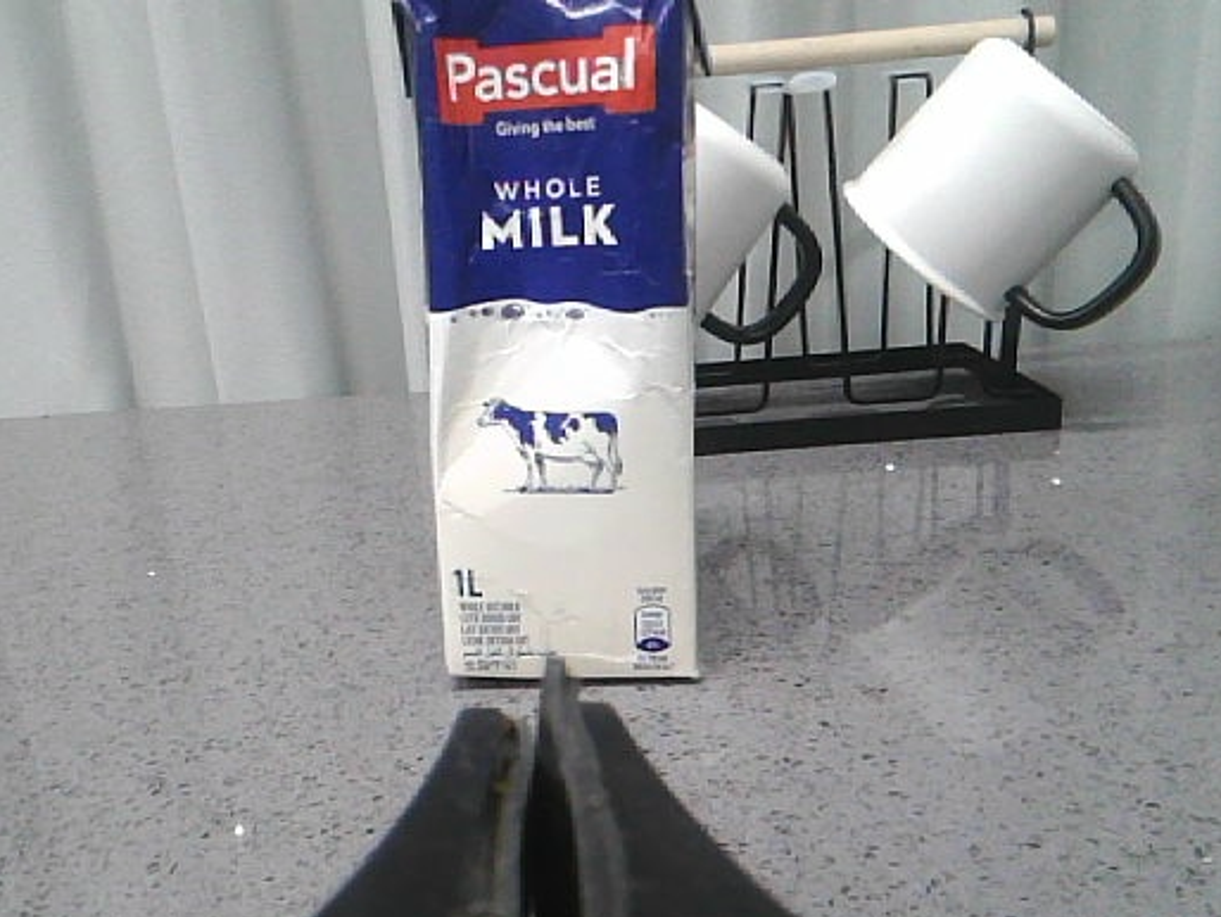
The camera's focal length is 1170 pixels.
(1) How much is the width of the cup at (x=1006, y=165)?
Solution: 118 mm
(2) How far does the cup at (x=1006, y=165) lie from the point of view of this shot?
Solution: 484 mm
